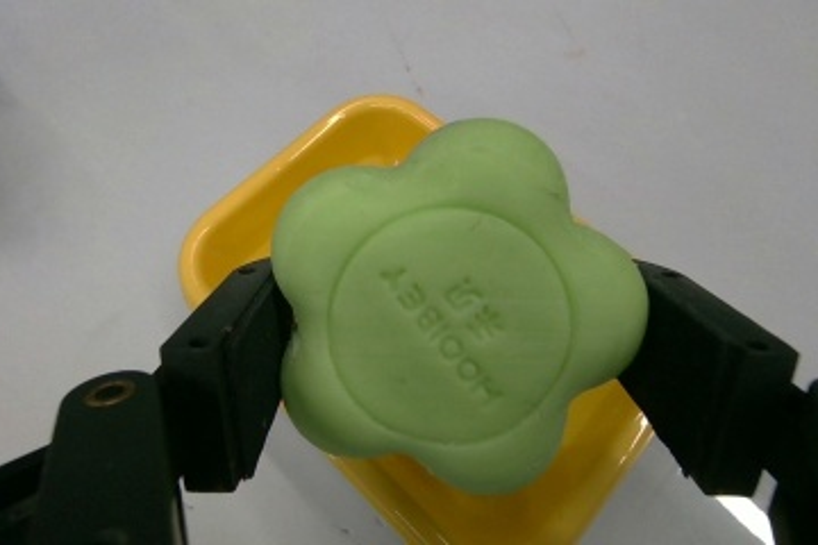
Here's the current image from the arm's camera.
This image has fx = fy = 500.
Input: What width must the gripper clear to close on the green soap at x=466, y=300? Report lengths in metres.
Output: Maybe 0.055 metres.
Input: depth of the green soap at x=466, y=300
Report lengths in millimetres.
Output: It's about 73 millimetres away.
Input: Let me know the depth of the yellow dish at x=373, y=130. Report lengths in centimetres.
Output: Maybe 16.6 centimetres.
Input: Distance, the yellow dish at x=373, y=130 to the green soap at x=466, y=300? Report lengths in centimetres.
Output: It comes to 10.8 centimetres.
